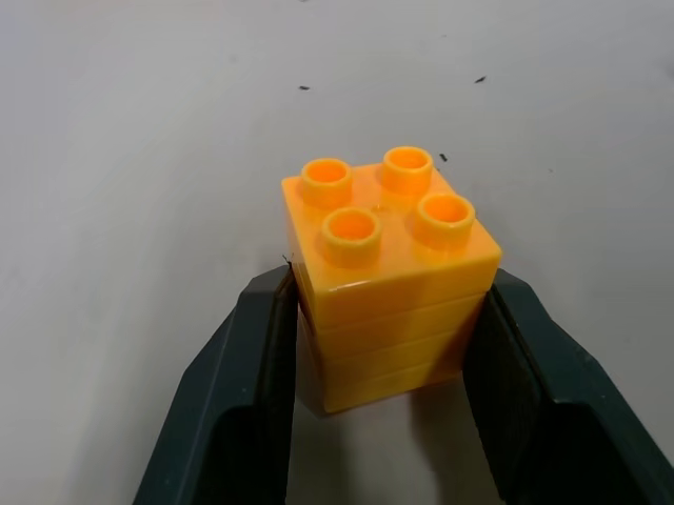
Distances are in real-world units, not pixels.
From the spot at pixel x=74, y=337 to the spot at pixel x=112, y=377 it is 1.7 cm.
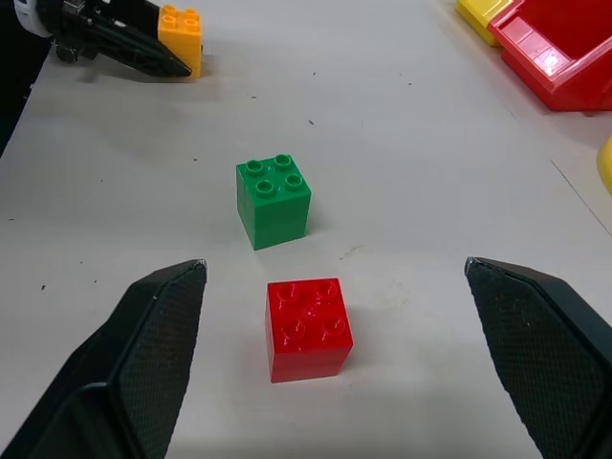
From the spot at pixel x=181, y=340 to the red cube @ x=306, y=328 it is 6.6 cm.
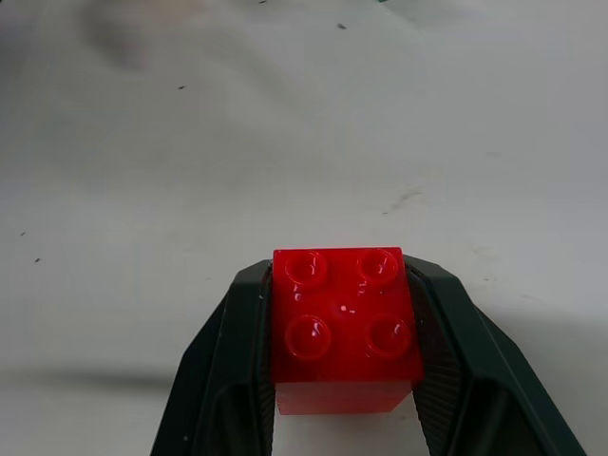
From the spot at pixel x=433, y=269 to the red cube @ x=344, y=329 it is 2.4 cm.
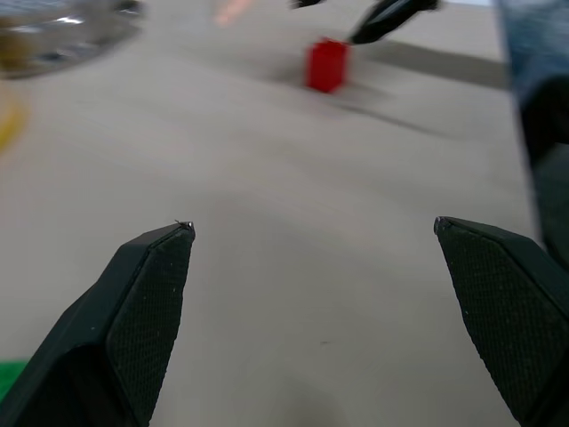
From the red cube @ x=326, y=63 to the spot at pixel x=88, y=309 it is 29.7 cm.
